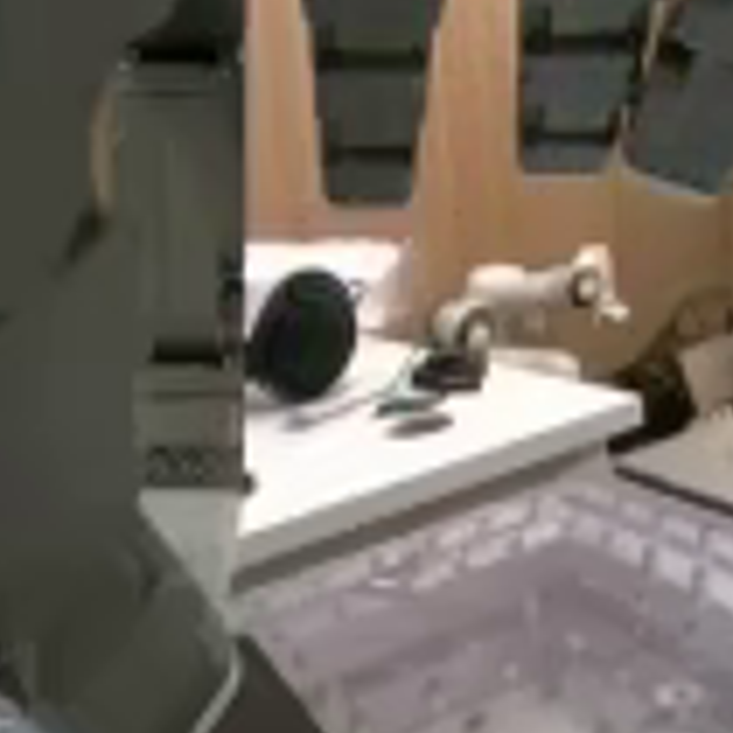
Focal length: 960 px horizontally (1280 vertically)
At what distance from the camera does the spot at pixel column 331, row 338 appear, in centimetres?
Somewhere near 101.2 cm.
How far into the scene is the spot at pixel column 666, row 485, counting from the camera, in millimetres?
I'd estimate 412 mm.
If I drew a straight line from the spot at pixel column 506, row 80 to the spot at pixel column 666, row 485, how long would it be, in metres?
It's about 2.741 m.
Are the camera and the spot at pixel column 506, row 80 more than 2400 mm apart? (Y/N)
Y
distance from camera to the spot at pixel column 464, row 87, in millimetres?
The spot at pixel column 464, row 87 sits about 2981 mm away.
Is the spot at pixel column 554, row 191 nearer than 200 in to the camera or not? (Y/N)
Y
